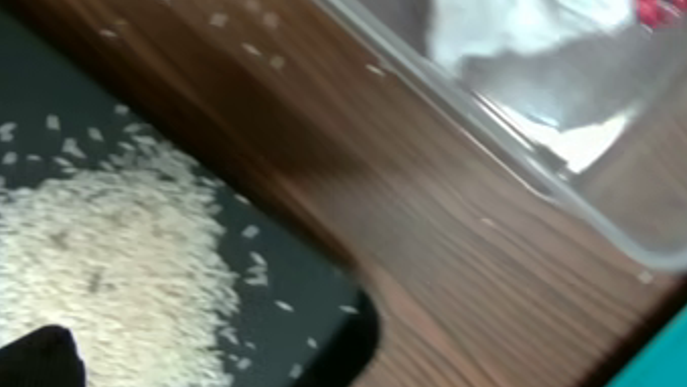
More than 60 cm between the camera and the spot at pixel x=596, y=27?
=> No.
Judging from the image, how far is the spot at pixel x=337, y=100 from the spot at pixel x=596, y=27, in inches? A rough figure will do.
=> 5 in.
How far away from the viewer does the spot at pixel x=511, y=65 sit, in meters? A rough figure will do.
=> 0.29 m.
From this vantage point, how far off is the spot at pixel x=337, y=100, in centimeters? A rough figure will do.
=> 30 cm.
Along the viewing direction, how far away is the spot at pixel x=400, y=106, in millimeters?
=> 298 mm.
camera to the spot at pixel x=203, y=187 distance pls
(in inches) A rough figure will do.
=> 12 in.
